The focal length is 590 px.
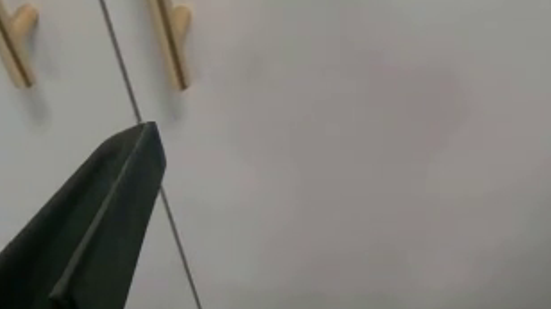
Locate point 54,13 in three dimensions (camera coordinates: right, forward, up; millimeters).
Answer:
(-110, 305, 71)

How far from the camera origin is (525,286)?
42.3 cm

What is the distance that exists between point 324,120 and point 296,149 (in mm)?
29

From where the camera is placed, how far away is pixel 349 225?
395 millimetres

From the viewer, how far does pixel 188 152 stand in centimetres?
36.4

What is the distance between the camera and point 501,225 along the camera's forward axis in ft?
1.244

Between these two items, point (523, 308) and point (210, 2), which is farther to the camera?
point (523, 308)

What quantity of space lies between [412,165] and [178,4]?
0.164 meters

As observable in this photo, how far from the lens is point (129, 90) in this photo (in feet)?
1.097

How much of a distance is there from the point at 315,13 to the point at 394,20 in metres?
0.039

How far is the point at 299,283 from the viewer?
17.74 inches

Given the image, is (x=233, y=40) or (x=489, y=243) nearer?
(x=233, y=40)

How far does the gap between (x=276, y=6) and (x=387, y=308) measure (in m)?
0.282

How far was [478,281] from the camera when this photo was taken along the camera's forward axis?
0.426m

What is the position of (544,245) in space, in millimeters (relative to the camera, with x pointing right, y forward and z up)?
(189, 387, -64)

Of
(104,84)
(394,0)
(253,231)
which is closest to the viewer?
(394,0)

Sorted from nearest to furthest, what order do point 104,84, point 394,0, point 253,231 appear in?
point 394,0 < point 104,84 < point 253,231

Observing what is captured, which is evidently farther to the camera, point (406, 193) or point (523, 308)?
point (523, 308)

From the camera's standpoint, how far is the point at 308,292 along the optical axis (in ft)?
1.507

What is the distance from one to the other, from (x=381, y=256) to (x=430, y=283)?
0.165 feet

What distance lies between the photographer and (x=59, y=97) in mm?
345

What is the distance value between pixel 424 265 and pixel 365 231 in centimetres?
5.9

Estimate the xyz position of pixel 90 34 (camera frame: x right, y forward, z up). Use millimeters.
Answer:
(-95, 312, 62)
